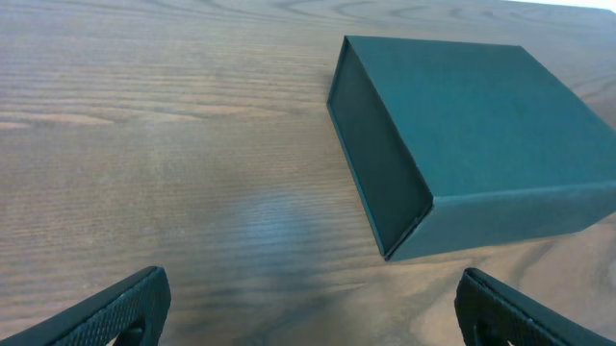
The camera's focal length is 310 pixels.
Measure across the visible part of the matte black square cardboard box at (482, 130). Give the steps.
Physical size ~ 21.5 cm
Edge pixels: (345, 152), (592, 113)
Size in the image = sqrt((592 - 345)**2 + (152 - 113)**2) = 250 px
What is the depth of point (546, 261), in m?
0.263
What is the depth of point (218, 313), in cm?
19.4
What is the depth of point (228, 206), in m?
0.243
